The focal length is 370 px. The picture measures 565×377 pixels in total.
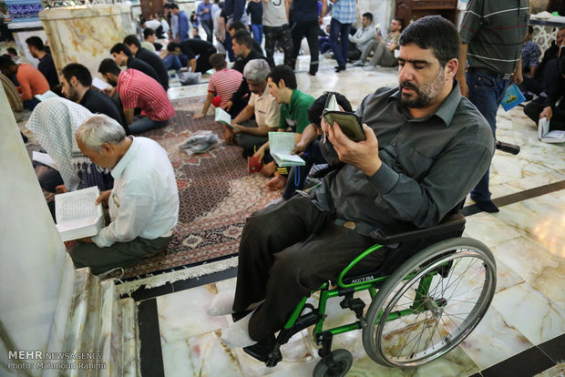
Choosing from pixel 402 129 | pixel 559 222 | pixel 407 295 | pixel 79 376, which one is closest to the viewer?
pixel 79 376

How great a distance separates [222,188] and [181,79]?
4.19 m

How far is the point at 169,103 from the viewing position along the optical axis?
4801 millimetres

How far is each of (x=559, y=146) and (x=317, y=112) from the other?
297 cm

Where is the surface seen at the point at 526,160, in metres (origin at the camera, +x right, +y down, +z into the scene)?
(2.34, -0.27, 3.60)

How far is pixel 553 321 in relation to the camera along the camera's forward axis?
1927 millimetres

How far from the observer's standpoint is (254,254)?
164cm

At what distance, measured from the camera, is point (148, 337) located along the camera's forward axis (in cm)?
192

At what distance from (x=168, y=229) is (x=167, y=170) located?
1.32ft

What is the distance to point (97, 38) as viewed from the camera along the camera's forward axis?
6074mm

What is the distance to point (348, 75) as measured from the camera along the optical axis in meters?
6.98

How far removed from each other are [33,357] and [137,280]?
3.91 feet

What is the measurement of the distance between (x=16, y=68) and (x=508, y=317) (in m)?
6.66

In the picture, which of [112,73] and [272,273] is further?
[112,73]

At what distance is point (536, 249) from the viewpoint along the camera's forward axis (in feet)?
8.02

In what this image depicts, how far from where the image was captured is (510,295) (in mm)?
2096

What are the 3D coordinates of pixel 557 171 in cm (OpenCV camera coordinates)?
(248, -15, 338)

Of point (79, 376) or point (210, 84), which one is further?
point (210, 84)

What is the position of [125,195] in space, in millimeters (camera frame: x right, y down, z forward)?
(-865, 38, 2062)

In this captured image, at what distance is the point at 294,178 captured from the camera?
2.83 meters

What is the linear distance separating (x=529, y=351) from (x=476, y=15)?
209 cm

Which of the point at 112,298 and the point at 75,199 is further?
the point at 75,199

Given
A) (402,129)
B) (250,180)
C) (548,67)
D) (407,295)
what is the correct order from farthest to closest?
(548,67)
(250,180)
(407,295)
(402,129)
